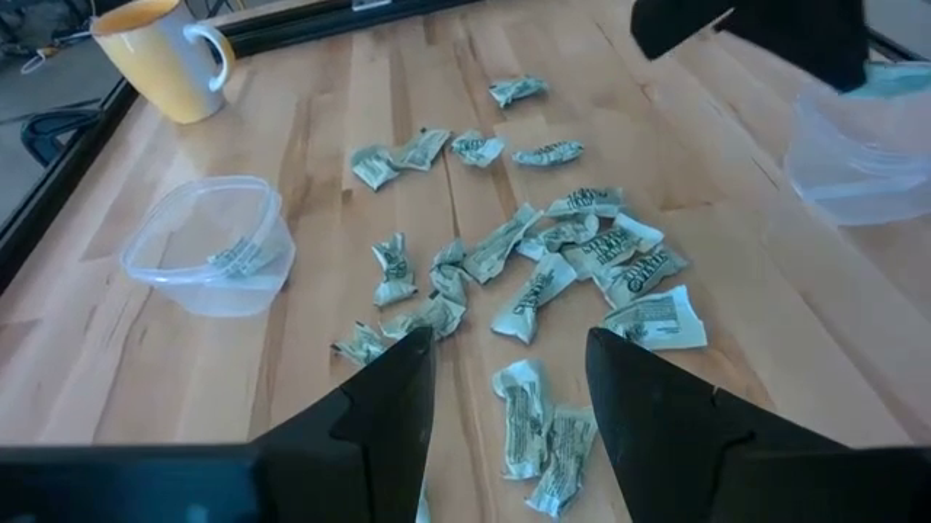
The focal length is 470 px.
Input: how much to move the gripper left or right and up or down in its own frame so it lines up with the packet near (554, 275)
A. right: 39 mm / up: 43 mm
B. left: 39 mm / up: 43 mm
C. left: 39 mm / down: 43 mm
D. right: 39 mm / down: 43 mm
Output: D
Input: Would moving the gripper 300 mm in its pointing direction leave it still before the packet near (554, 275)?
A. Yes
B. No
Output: B
